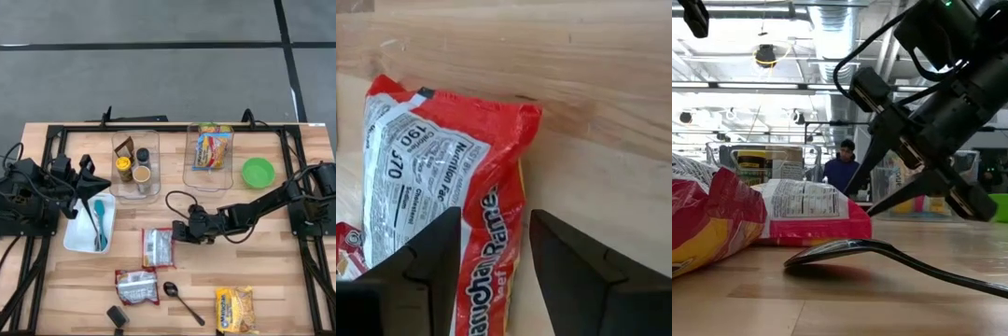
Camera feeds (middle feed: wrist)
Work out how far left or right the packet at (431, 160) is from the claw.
left 25 mm
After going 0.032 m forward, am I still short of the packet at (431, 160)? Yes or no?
no
